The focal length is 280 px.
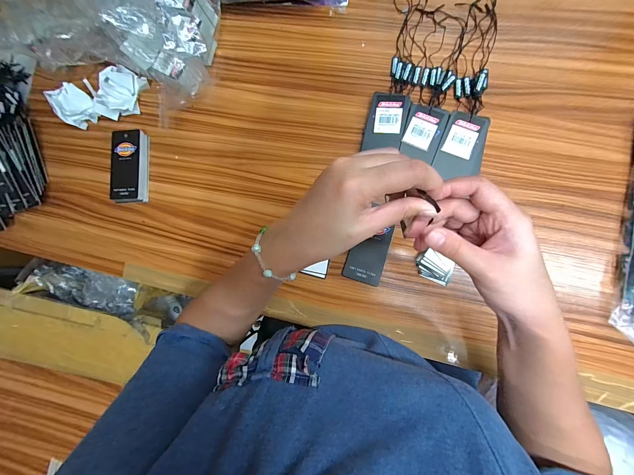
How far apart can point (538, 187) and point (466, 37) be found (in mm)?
228

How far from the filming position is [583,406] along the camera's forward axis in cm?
24.4

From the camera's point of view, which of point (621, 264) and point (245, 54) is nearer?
point (621, 264)

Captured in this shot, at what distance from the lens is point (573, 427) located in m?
0.24

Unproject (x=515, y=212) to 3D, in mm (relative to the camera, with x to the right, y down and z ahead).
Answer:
(140, -18, 196)

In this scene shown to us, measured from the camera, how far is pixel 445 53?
1.268 feet

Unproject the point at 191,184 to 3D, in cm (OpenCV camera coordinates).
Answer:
(-19.5, -8.3, 43.1)

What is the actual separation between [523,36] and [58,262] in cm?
81.3

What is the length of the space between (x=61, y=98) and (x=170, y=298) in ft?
1.18

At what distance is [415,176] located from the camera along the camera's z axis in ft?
0.56

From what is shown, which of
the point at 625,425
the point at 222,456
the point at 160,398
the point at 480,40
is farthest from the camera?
the point at 625,425

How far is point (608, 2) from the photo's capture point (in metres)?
0.36

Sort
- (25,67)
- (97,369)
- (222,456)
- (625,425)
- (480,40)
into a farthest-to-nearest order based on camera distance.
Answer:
(625,425) → (25,67) → (97,369) → (480,40) → (222,456)

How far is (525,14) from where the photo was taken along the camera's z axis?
376mm

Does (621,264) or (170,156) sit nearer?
(621,264)

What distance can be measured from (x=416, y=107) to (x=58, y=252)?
2.026 feet

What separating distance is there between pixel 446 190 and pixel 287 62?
35.5 cm

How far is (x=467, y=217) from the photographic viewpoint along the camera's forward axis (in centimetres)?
21.9

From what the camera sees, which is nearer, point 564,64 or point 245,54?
point 564,64

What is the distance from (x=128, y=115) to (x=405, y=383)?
0.55 meters

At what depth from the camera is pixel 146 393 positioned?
0.754 ft

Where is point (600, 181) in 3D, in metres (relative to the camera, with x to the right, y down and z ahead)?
(0.361, -0.072, 0.355)

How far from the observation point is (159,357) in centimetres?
27.0
